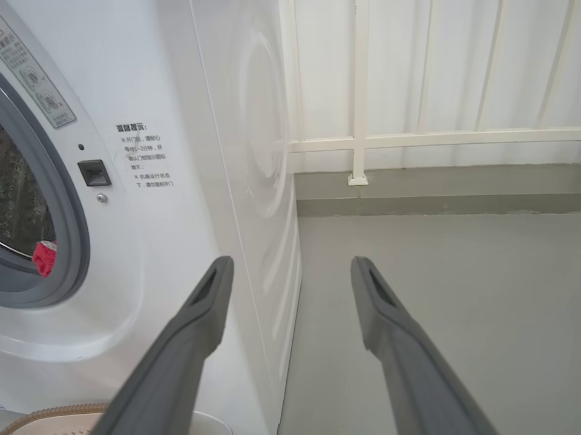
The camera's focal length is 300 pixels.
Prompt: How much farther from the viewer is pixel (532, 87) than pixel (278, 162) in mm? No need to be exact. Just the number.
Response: 528

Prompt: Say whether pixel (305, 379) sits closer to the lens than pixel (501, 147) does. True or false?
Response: True.

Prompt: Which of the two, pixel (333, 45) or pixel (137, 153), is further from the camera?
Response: pixel (333, 45)

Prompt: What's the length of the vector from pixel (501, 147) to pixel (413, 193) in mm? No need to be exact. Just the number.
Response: 436

